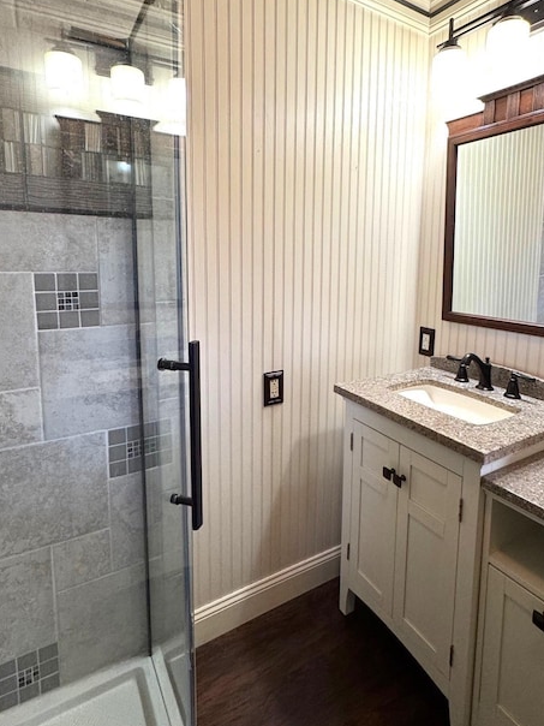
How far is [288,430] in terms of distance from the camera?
179cm

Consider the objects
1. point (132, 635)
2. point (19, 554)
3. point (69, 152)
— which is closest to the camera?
point (69, 152)

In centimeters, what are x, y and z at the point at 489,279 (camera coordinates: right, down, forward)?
(92, -36, 165)

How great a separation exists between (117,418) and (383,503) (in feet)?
3.16

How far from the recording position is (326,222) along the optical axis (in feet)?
5.41

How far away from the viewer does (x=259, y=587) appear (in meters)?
1.87

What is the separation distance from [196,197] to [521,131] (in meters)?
1.26

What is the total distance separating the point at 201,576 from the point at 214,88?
1.77 meters

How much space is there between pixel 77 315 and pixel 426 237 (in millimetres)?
1555

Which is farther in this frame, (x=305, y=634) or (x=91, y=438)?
(x=305, y=634)

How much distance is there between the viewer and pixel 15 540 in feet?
4.41

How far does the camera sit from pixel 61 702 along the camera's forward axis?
58.8 inches

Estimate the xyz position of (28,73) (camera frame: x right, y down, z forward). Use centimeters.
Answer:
(-66, -79, 106)

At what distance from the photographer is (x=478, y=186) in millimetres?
1615

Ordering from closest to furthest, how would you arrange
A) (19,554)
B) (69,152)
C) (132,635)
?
(69,152), (19,554), (132,635)

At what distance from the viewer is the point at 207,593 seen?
1756 millimetres

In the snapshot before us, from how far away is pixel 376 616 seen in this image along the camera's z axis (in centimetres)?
178

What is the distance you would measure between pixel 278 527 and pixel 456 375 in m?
1.00

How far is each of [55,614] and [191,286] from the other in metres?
1.10

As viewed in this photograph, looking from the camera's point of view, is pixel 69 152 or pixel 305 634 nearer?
pixel 69 152

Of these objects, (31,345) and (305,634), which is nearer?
(31,345)

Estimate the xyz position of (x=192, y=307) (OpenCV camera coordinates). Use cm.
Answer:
(-27, -21, 145)

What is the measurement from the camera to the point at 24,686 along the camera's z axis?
1456mm
